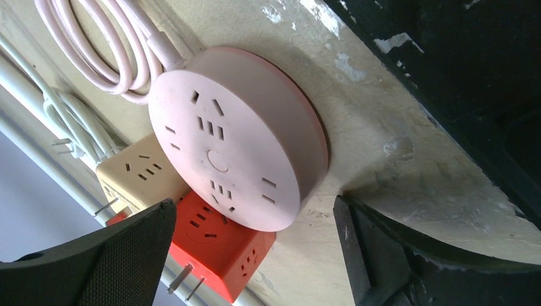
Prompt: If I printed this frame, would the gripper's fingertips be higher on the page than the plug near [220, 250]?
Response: yes

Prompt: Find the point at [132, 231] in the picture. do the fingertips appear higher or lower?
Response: higher

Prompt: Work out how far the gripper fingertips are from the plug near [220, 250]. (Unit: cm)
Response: ~4.5 cm

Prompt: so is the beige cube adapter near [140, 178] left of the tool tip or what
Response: yes

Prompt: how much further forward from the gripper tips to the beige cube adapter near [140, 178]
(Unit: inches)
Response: ~1.2 in

